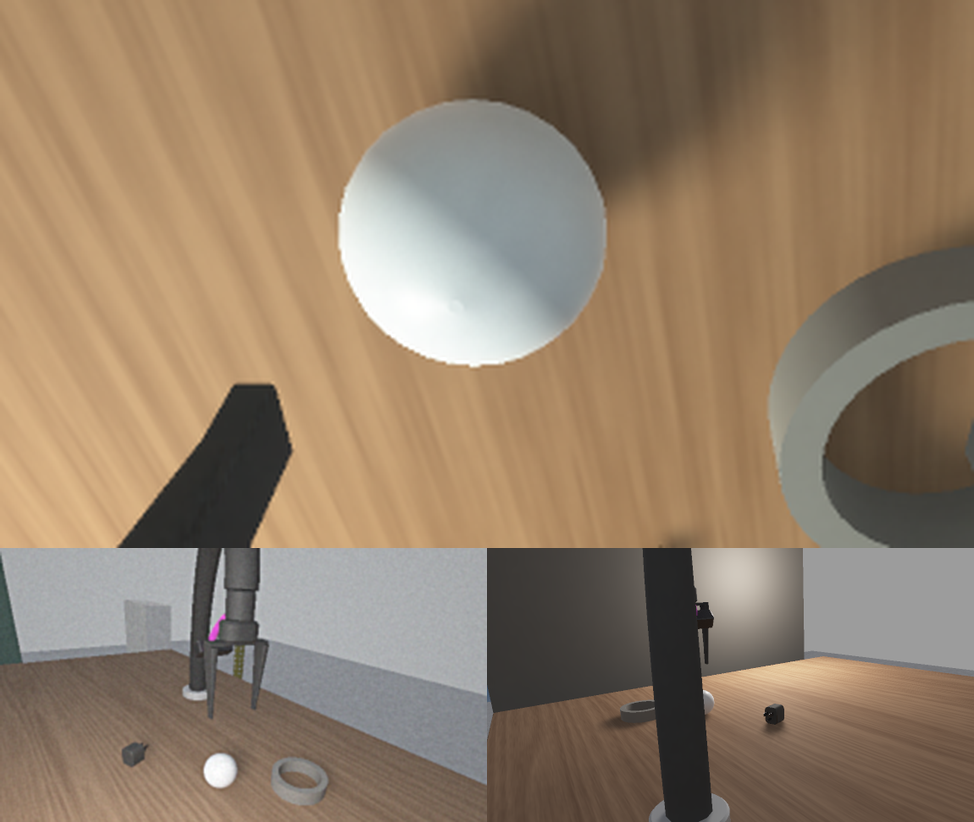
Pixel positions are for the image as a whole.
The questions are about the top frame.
Along the gripper's pointing direction, how far is the fingertip plane from the roll of tape located at (914, 321), in cm?
Answer: The roll of tape located at (914, 321) is 9.5 centimetres ahead.
Which way should I jog the tool to line it up with the roll of tape located at (914, 321), left or right?
Answer: Going by the photo, right.
you're the gripper. is the ball located at (472, 230) less than 10 centimetres from your fingertips? (Y/N)
Answer: Y
